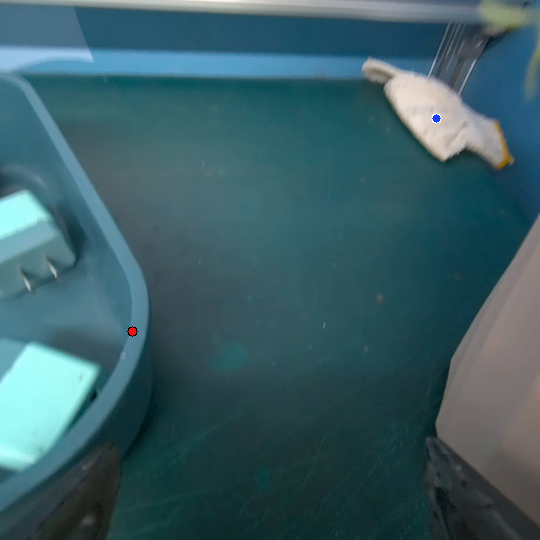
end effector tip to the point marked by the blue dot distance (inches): 14
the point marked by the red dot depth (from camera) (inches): 5
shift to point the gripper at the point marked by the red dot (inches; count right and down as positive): [-2, -1]
